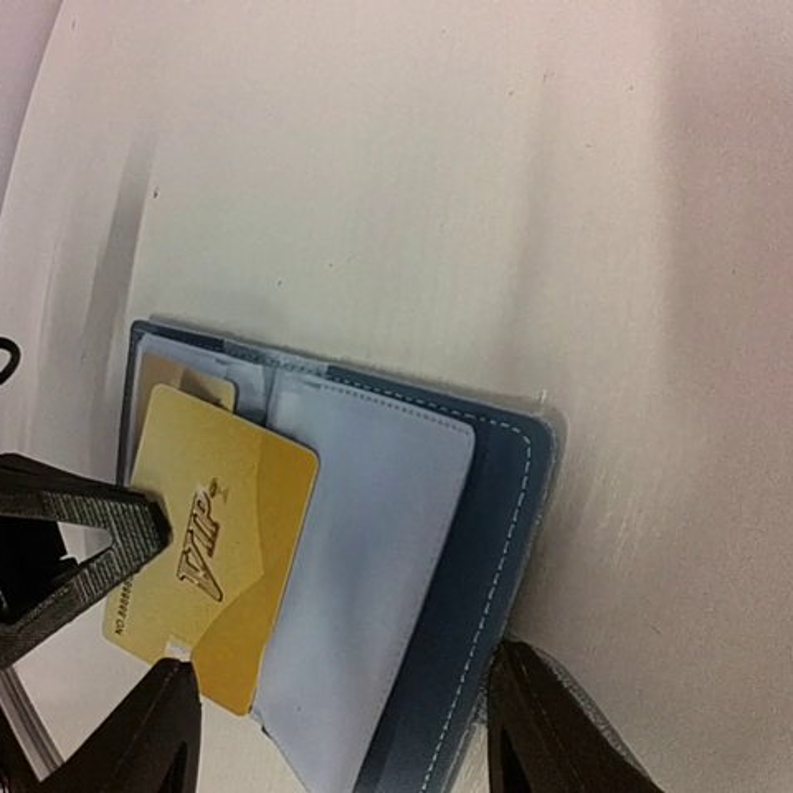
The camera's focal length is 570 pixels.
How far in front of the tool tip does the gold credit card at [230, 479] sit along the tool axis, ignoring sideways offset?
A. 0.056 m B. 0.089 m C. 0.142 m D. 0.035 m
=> A.
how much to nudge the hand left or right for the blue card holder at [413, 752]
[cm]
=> Right: 1.7 cm
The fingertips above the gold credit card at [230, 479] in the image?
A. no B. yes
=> A.
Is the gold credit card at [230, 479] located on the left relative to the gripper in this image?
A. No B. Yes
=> B.
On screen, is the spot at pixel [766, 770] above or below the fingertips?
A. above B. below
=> B.
